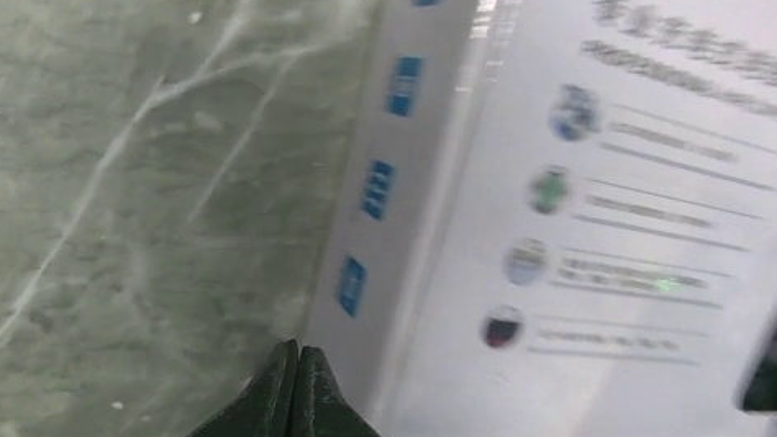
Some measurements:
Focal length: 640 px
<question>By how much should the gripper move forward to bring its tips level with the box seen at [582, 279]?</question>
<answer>Something like 0.038 metres.</answer>
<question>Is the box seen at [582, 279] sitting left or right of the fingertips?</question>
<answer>Right, that's it.</answer>
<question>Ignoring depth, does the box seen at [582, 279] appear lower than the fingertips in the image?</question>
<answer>No.</answer>
